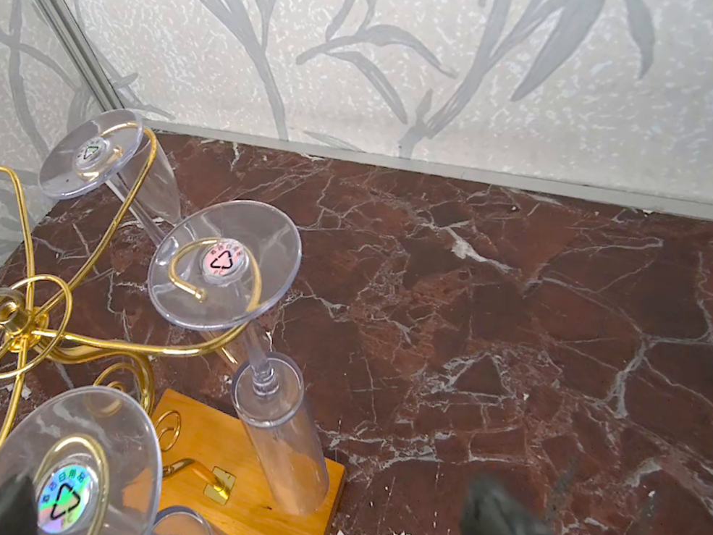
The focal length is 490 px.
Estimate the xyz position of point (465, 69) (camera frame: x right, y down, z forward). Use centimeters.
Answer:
(12.0, -21.9, 59.9)

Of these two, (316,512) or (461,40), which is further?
(461,40)

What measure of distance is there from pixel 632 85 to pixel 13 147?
0.888 m

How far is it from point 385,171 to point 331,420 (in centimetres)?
33.0

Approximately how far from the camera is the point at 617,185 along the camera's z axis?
0.654m

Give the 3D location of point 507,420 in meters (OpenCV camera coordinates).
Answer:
(0.128, 0.127, 0.505)

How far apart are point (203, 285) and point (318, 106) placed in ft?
1.857

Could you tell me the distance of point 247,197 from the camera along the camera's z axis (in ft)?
2.336

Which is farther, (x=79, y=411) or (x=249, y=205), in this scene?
(x=249, y=205)

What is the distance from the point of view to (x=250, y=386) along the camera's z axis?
0.968 feet

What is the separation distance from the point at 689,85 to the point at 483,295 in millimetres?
265

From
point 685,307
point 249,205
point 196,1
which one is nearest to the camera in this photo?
point 249,205

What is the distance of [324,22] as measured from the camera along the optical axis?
0.608 metres

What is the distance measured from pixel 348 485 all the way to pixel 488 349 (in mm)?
188

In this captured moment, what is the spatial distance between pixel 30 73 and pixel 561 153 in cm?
83.1

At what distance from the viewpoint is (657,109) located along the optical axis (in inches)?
22.34

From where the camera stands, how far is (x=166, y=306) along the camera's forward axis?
0.656ft

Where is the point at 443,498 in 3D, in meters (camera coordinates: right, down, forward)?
(0.067, 0.184, 0.473)

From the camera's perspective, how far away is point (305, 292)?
1.990 ft

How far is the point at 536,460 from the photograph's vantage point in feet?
1.591

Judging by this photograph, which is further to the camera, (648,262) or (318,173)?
(318,173)

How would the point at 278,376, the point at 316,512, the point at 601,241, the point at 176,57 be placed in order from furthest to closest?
the point at 176,57, the point at 601,241, the point at 316,512, the point at 278,376

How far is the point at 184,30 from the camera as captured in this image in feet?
2.280
